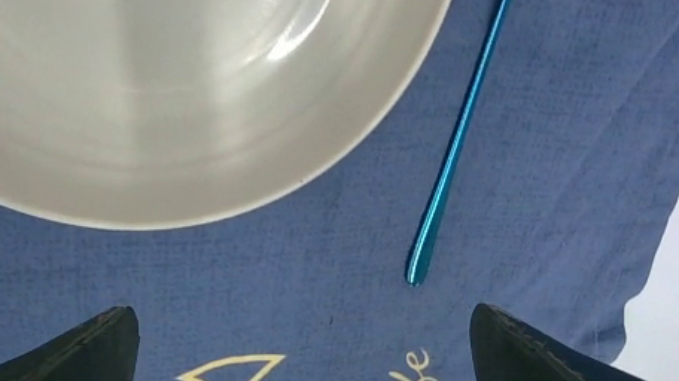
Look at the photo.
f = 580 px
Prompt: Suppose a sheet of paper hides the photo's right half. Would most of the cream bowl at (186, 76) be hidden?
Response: no

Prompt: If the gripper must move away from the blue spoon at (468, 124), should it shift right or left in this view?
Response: left

